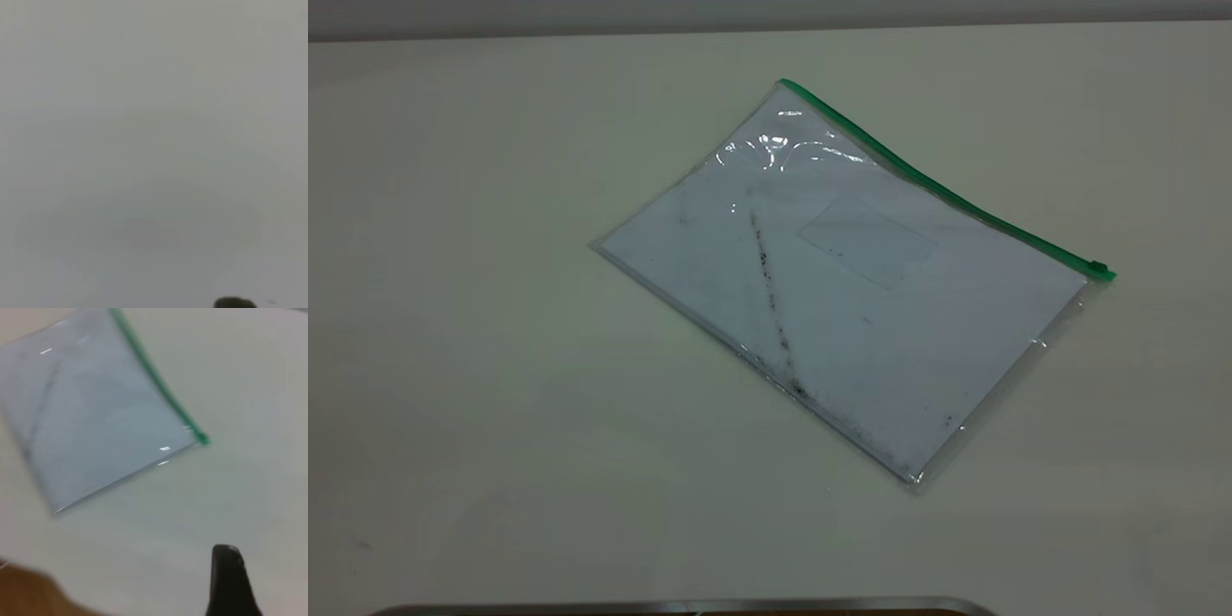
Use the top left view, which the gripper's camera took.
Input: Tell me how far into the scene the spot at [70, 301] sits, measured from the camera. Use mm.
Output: 465 mm.
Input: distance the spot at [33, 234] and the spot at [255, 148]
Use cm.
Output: 18.9 cm.
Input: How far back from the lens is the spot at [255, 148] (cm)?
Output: 53.1 cm.
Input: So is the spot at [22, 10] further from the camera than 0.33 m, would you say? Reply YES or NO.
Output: YES.
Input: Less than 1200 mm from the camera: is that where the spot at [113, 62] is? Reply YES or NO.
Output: YES.
